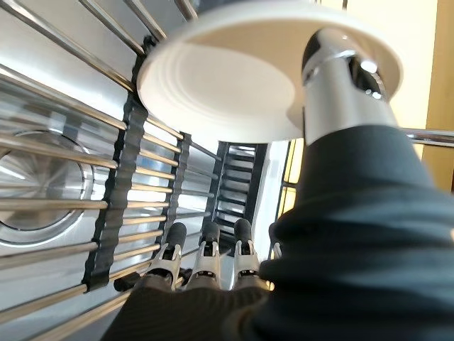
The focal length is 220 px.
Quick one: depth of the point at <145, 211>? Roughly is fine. 219 millimetres
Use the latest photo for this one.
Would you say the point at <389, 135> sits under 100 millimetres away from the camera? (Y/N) Y
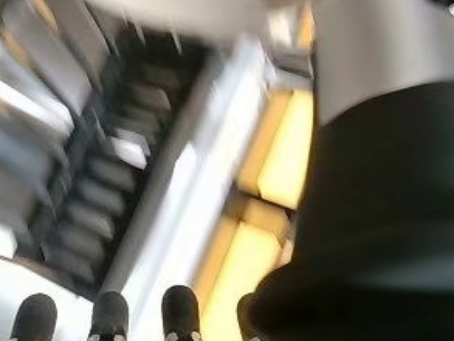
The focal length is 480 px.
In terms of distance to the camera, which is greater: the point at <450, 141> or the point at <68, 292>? The point at <68, 292>
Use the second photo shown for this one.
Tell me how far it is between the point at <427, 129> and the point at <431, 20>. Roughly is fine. 19 millimetres
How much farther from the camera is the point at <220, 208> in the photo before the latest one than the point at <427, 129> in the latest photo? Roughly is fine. 286 millimetres
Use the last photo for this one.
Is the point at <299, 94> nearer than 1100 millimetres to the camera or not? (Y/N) Y
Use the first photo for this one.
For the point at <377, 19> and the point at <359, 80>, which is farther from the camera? The point at <377, 19>
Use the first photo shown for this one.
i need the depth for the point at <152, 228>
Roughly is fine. 231 millimetres
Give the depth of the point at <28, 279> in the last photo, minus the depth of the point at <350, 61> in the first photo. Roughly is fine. 238 millimetres
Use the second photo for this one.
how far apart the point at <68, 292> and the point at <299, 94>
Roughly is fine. 281 millimetres
